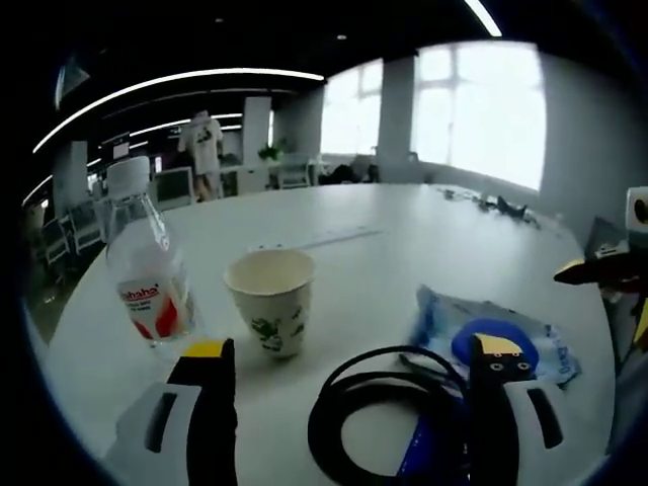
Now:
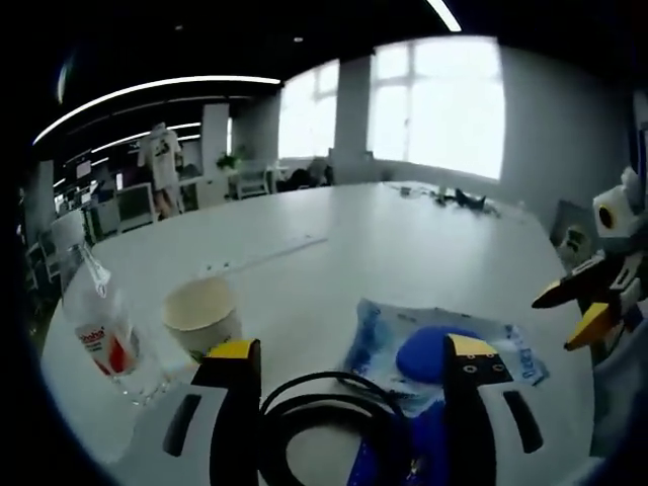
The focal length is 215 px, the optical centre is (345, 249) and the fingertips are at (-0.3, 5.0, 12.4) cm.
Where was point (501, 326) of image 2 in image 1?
[542, 325]
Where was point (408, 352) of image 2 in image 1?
[462, 339]
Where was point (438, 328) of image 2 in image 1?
[488, 321]
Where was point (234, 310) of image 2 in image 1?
[310, 280]
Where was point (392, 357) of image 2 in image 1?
[447, 343]
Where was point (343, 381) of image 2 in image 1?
[405, 358]
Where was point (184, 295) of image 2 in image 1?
[253, 262]
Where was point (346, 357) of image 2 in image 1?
[410, 337]
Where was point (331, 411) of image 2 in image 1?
[389, 389]
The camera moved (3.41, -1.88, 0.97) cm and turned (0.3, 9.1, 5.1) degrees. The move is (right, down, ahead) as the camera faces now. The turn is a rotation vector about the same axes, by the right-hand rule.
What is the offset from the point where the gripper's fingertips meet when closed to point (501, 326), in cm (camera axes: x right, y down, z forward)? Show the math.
Same point in image 1: (542, 325)
Lens distortion: noticeable, but triangulation still works here
Corrected for the turn = (542, 325) rotated by (-0.3, -9.1, -5.1) degrees = (492, 303)
Parallax in y = 303 - 326 = -23 px
Pixels from centre = 303 - 249 = 54 px
Depth = (focal length * move down - pixels from centre * move ahead) / parallax = (215 * (-1.88) - 54 * 0.97) / (-23) = (-404.2 - 52.38) / (-23) = -456.58 / (-23) = 19.9 cm
Right of the camera: about 19.0 cm
Down from the camera: about 9.3 cm
From the fingertips = (right, down, depth) - fingertips = (19.0, 9.3, 19.9) - (-0.3, 5.0, 12.4) = (19.3, 4.3, 7.5) cm
Is that point where the fingertips would close? no
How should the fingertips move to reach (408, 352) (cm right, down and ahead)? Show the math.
Same point in image 1: (462, 339)
Lens distortion: noticeable, but triangulation still works here
Corrected for the turn = (462, 339) rotated by (-0.3, -9.1, -5.1) degrees = (428, 325)
Parallax in y = 325 - 352 = -27 px
Pixels from centre = 325 - 249 = 76 px
Depth = (focal length * move down - pixels from centre * move ahead) / parallax = (215 * (-1.88) - 76 * 0.97) / (-27) = (-404.2 - 73.72) / (-27) = -477.92 / (-27) = 17.7 cm
Right of the camera: about 5.8 cm
Down from the camera: about 9.6 cm
From the fingertips = (right, down, depth) - fingertips = (5.8, 9.6, 17.7) - (-0.3, 5.0, 12.4) = (6.1, 4.6, 5.3) cm
Is that point where the fingertips would close? no
